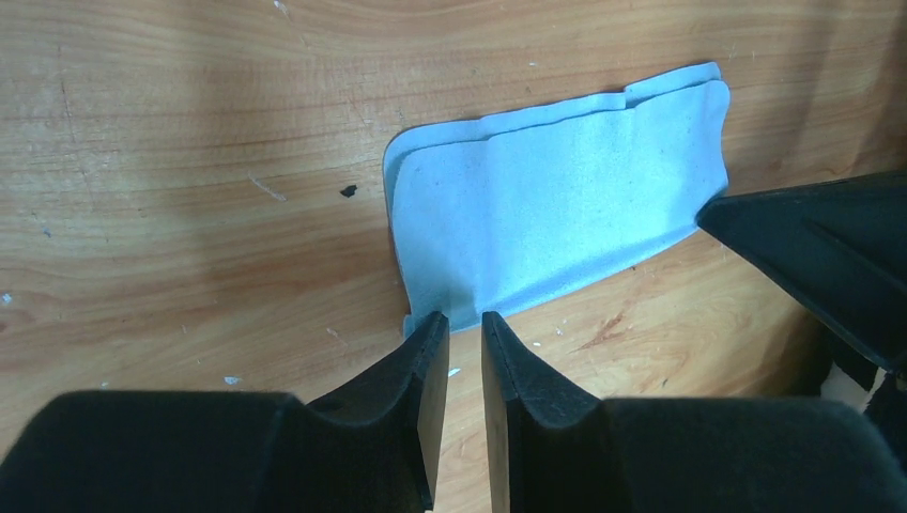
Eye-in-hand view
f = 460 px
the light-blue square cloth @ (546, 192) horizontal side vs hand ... right
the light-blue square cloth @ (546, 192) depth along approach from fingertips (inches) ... 1.3
